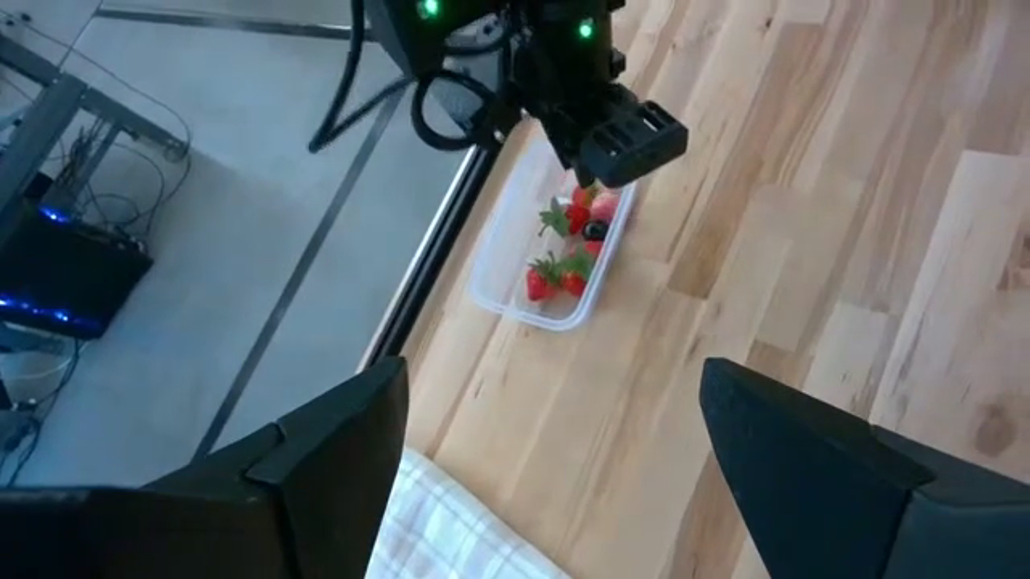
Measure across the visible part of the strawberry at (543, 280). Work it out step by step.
Physical size ≈ 4.0 cm
Edges: (543, 259), (543, 299)
Apparent size = 299 − 259 = 40 px
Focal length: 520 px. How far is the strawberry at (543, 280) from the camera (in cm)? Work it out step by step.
Depth = focal length × physical size / apparent size = 520 × 4.0 / 40 = 52.0 cm
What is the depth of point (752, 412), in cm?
8.8
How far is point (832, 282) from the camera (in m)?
0.407
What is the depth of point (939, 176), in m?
0.404
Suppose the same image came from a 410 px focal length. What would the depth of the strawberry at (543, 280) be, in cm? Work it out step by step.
Depth = focal length × physical size / apparent size = 410 × 4.0 / 40 = 41.0 cm
